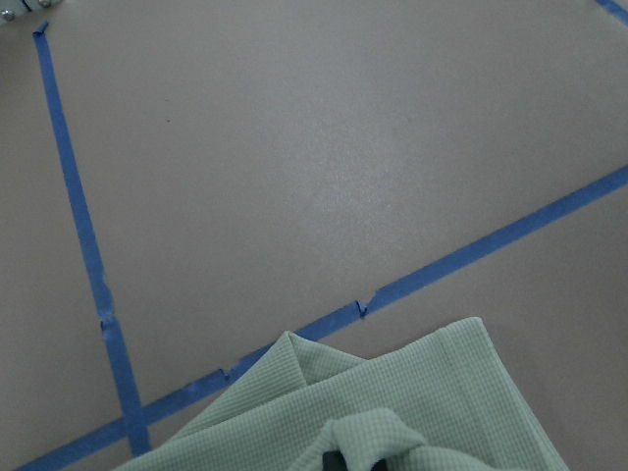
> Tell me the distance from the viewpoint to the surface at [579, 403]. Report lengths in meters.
0.206 m.
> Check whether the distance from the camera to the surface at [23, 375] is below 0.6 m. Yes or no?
Yes.
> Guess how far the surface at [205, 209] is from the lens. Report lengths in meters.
0.281 m.
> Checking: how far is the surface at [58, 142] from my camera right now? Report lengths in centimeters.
32.4 cm.
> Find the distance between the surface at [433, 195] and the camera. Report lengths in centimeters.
26.8 cm.
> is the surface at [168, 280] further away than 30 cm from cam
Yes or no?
No.
